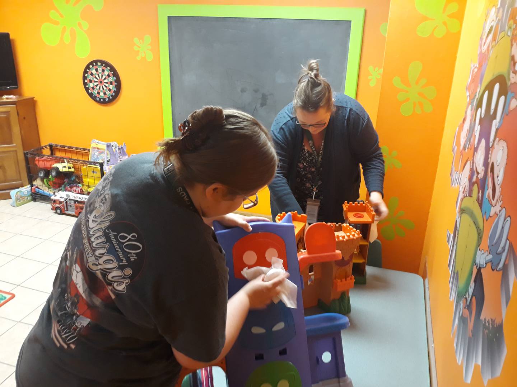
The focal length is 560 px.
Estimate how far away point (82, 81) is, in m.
4.268
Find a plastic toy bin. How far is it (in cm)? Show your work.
Location: (61, 170)
Edges: (27, 170), (103, 171)
Span in the image = √((103 - 27)² + (171 - 170)²) = 76 px
Real span ≈ 59.5 cm
Depth = focal length · real span / span in the image = 560 · 59.5 / 76 = 438.4 cm
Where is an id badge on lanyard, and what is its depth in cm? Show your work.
Location: (312, 200)
Edges: (312, 223), (324, 129)
Span in the image = √((324 - 312)² + (223 - 129)²) = 95 px
Real span ≈ 39.3 cm
Depth = focal length · real span / span in the image = 560 · 39.3 / 95 = 231.7 cm
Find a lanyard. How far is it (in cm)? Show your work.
Location: (317, 159)
Edges: (313, 199), (324, 129)
Span in the image = √((324 - 313)² + (199 - 129)²) = 71 px
Real span ≈ 28.9 cm
Depth = focal length · real span / span in the image = 560 · 28.9 / 71 = 227.9 cm
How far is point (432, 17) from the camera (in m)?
2.484
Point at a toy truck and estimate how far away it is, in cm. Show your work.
Location: (52, 167)
Edges: (36, 164), (75, 170)
Span in the image = √((75 - 36)² + (170 - 164)²) = 39 px
Real span ≈ 30.7 cm
Depth = focal length · real span / span in the image = 560 · 30.7 / 39 = 440.8 cm
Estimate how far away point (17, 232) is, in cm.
376.3
